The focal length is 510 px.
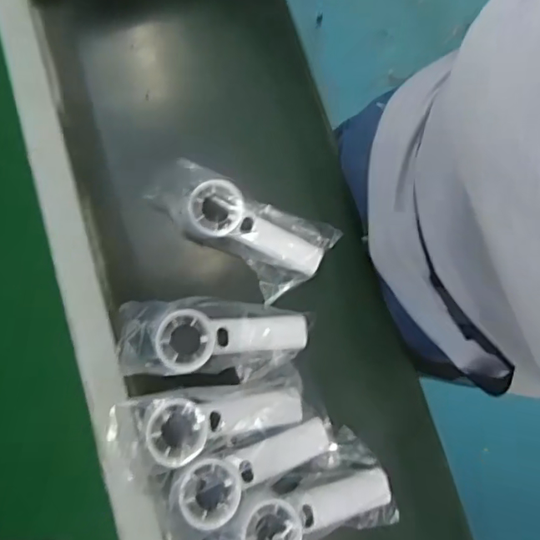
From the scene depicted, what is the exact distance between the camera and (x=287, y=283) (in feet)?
1.89

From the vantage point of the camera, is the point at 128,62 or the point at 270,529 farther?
the point at 128,62

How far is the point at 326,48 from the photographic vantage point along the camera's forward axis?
0.58 m

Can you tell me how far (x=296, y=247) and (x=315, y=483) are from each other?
0.777 feet

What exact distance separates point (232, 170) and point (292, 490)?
349mm

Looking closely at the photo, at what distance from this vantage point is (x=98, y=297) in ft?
1.87

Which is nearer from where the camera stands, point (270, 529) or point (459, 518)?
point (270, 529)

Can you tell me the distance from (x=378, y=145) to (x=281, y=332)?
0.22 metres

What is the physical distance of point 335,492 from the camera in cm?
55.5

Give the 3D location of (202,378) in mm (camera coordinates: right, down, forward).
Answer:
(-73, 109, 557)

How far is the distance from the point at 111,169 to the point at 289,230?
222 millimetres

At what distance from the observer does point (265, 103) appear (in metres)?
0.62

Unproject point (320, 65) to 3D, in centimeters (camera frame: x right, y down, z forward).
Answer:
(6.1, -25.2, 59.7)

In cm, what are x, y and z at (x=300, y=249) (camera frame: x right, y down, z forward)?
(3.2, -2.7, 56.4)

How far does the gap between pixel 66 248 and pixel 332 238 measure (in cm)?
30.1

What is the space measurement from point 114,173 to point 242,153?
0.16 metres

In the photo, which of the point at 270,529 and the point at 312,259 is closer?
the point at 270,529

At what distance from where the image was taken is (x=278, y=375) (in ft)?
1.89

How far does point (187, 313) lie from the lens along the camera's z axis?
0.52m

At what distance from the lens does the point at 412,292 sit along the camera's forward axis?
45.9cm

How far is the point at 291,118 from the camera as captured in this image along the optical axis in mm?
620
